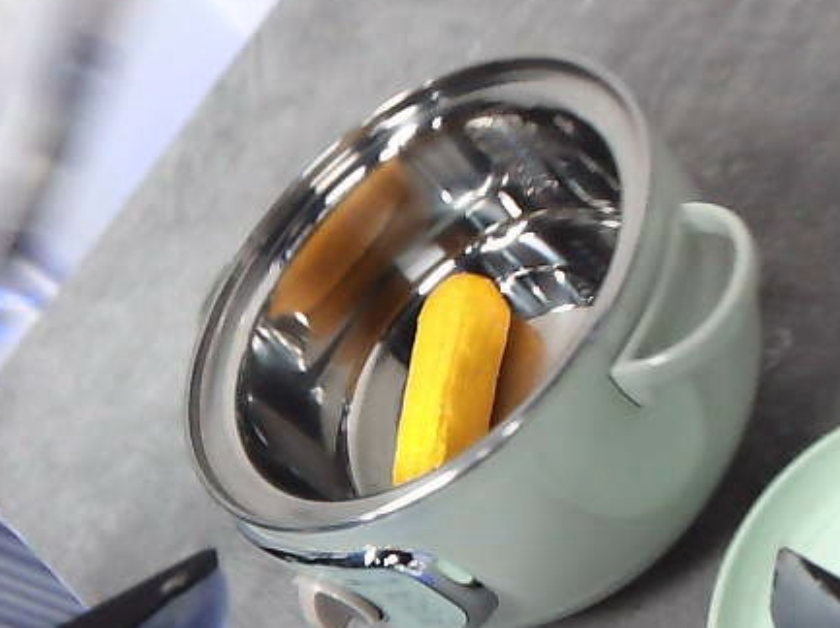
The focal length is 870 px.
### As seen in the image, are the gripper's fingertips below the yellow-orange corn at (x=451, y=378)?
Yes

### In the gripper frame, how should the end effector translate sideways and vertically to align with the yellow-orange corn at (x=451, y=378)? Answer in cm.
2.1 cm to the left; 5.9 cm down

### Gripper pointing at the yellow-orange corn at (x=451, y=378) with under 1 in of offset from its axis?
No

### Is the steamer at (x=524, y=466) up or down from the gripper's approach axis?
Down

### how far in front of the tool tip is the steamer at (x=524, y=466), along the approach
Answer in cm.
15.3 cm

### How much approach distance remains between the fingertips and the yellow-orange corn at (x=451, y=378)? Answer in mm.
253 mm

